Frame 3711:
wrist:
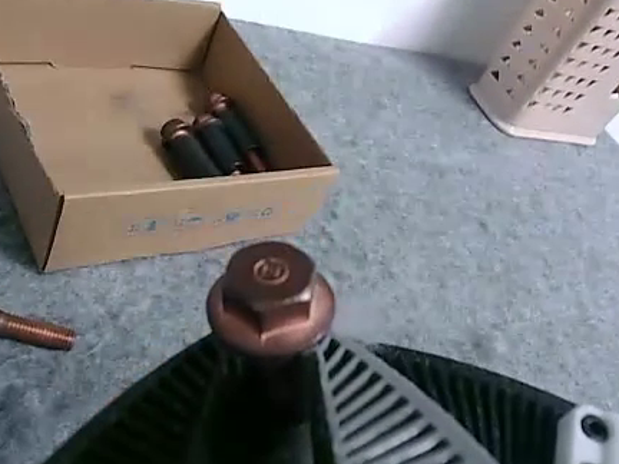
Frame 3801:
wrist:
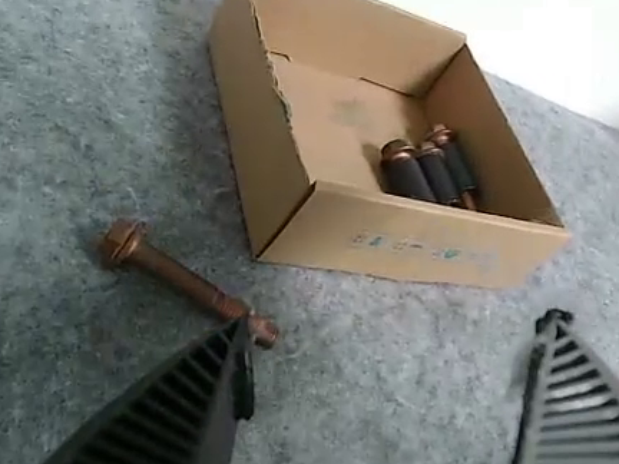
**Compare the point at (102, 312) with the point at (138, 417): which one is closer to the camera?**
the point at (138, 417)

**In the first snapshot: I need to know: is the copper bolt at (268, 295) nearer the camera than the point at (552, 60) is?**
yes

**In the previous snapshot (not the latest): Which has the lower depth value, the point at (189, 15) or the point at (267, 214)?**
the point at (267, 214)

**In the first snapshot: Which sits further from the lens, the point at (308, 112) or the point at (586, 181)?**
the point at (586, 181)

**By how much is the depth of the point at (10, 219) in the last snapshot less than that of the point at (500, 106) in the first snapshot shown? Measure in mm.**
366 mm

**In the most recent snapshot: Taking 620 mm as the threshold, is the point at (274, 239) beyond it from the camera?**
no

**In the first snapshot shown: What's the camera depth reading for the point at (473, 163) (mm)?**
510 mm

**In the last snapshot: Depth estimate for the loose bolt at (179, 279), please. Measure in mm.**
236 mm

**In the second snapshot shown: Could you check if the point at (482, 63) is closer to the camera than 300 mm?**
no

